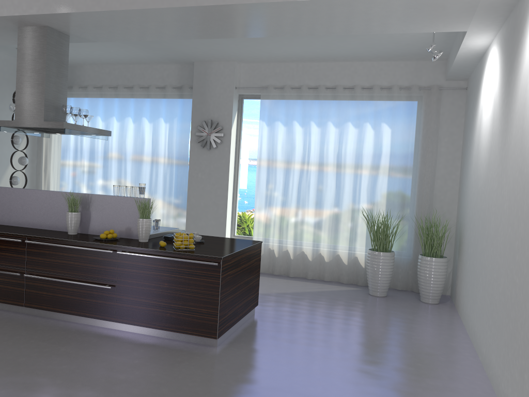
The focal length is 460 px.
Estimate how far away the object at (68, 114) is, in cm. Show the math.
Edge pixels: (67, 104), (66, 122)
True size ≈ 20.8 cm
Size in the image = √((67 - 66)² + (122 - 104)²) = 18 px
Depth = focal length · true size / size in the image = 460 · 20.8 / 18 = 531.6 cm
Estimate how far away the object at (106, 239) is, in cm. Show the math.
Edge pixels: (93, 238), (119, 239)
True size ≈ 27.3 cm
Size in the image = √((119 - 93)² + (239 - 238)²) = 26 px
Depth = focal length · true size / size in the image = 460 · 27.3 / 26 = 483.0 cm
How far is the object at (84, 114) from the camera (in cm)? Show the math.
Edge pixels: (83, 109), (83, 120)
True size ≈ 13.7 cm
Size in the image = 120 - 109 = 11 px
Depth = focal length · true size / size in the image = 460 · 13.7 / 11 = 572.9 cm
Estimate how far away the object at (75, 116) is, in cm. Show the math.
Edge pixels: (73, 107), (75, 124)
True size ≈ 21.1 cm
Size in the image = √((75 - 73)² + (124 - 107)²) = 17 px
Depth = focal length · true size / size in the image = 460 · 21.1 / 17 = 570.9 cm
